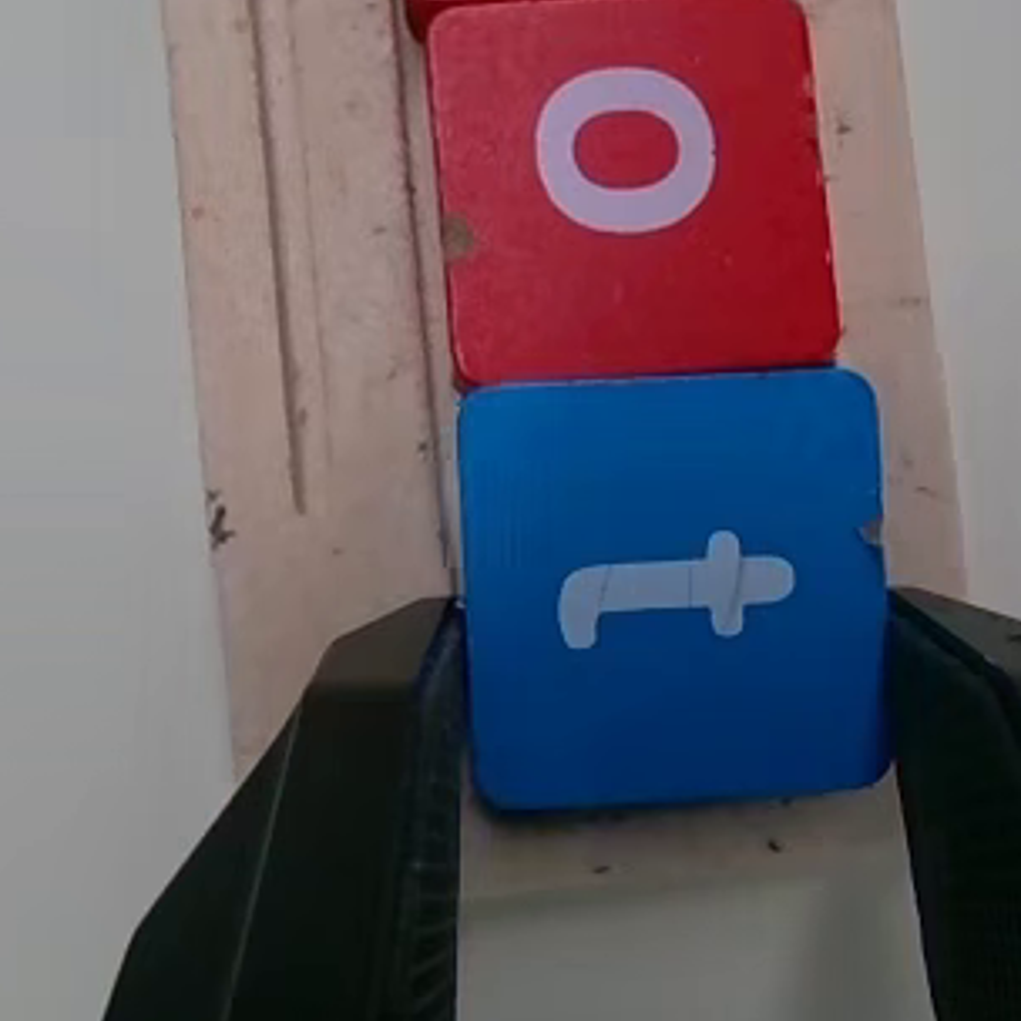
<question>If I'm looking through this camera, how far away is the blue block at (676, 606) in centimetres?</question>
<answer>9.5</answer>
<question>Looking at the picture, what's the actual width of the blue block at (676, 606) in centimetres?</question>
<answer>3.0</answer>
